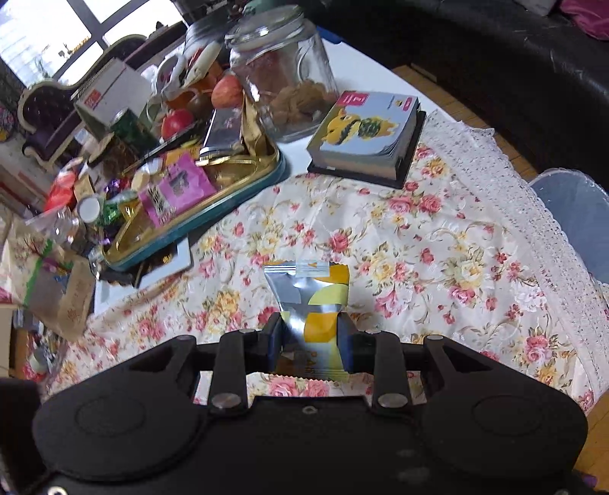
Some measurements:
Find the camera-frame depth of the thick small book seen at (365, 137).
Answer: 31.9 centimetres
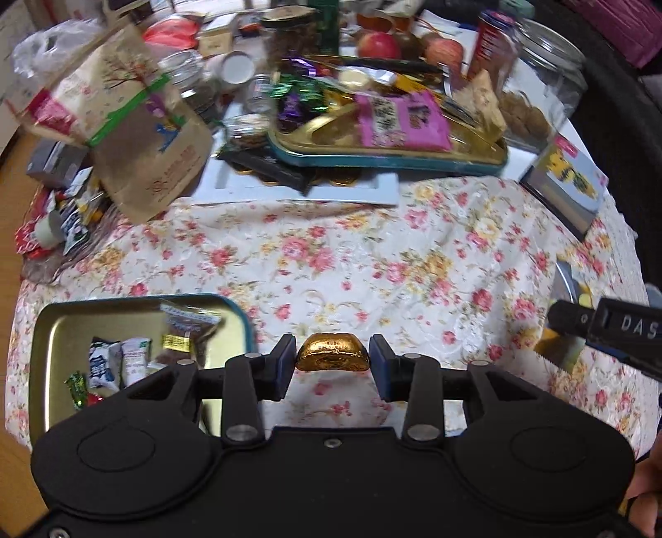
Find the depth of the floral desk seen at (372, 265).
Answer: 31.5 centimetres
